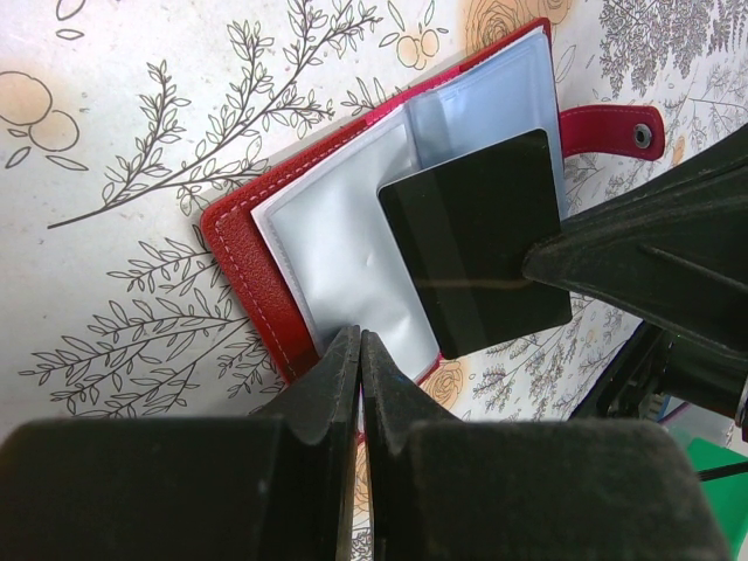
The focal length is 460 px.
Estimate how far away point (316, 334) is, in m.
0.14
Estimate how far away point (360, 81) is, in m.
0.14
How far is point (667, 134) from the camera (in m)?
0.29
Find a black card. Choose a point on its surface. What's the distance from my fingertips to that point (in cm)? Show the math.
Where the fingertips would meet: at (359, 340), depth ≈ 14.9 cm
Black card: at (465, 219), depth ≈ 15.3 cm
Ahead = object depth - fingertip depth = 15.3 - 14.9 = 0.4 cm
Right of the fingertips ≈ 3.5 cm
Down from the fingertips ≈ -4.0 cm
Total distance = sqrt(ahead^2 + right^2 + down^2) = sqrt(0.4^2 + 3.5^2 + (-4.0)^2) = 5.3 cm
